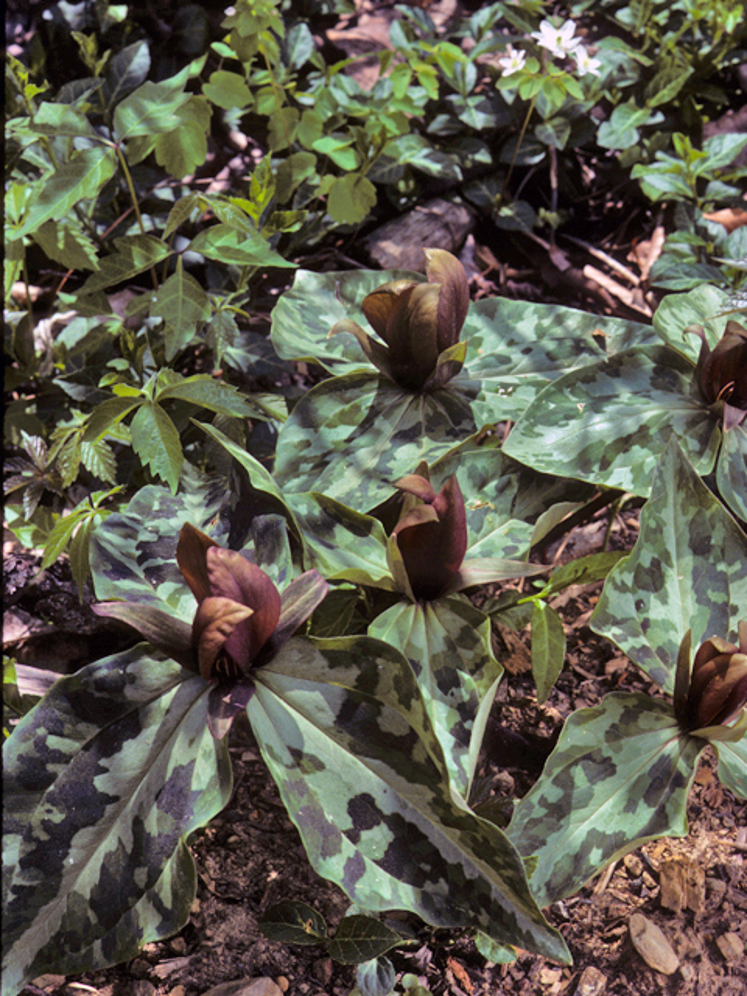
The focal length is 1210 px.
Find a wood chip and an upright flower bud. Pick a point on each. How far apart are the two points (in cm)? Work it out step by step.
Wood chip: pixel (652, 945), depth ~ 40.9 cm
Upright flower bud: pixel (417, 324), depth ~ 43.7 cm
Offset across the image ~ 22.8 cm
Depth offset = 43.7 - 40.9 = 2.8 cm
Distance = sqrt(offset across the image**2 + depth offset**2) = sqrt(22.8**2 + 2.8**2) = 23.0 cm
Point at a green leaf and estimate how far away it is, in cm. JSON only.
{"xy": [385, 794], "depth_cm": 36.3}
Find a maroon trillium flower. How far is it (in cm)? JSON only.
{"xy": [441, 545], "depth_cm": 38.8}
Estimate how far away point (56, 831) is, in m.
0.360
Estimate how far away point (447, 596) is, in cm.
40.6
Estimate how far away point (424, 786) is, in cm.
36.1
